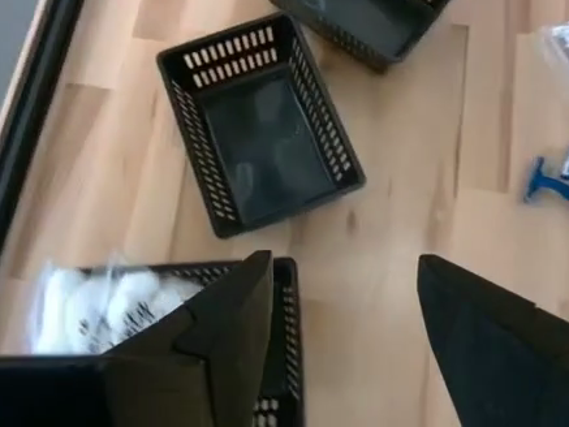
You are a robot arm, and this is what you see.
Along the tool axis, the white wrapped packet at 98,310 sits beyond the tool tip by 0.12 meters.
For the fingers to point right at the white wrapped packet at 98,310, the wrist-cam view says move down.
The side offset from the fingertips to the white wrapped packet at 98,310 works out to 0.14 meters left.
